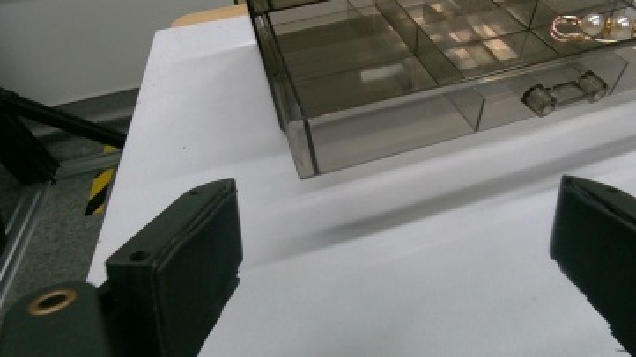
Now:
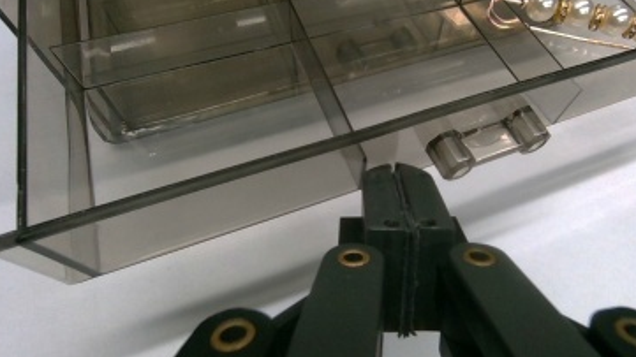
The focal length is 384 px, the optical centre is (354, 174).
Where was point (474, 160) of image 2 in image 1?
[556, 101]
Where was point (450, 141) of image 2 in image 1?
[538, 89]
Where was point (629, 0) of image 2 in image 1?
out of view
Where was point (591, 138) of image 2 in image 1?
out of view
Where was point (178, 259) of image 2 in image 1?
[342, 196]
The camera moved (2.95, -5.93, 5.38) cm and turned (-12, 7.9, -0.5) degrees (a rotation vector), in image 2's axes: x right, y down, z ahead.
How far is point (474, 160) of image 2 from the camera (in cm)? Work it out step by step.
Same point in image 1: (556, 101)
Lens distortion: small
Corrected for the turn = (556, 101) rotated by (12, -7.9, 0.5) degrees = (503, 22)
Parallax in y = 22 - 160 = -138 px
Pixels from centre = 22 - 174 = -152 px
Depth = (focal length * move down - pixels from centre * move ahead) / parallax = (384 * (-5.93) - (-152) * 5.38) / (-138) = (-2277.12 - (-817.76)) / (-138) = -1459.36 / (-138) = 10.6 cm
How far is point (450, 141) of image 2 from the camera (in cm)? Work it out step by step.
Same point in image 1: (538, 89)
Lens distortion: small
Corrected for the turn = (538, 89) rotated by (12, -7.9, 0.5) degrees = (488, 8)
Parallax in y = 8 - 141 = -133 px
Pixels from centre = 8 - 174 = -166 px
Depth = (focal length * move down - pixels from centre * move ahead) / parallax = (384 * (-5.93) - (-166) * 5.38) / (-133) = (-2277.12 - (-893.08)) / (-133) = -1384.04 / (-133) = 10.4 cm
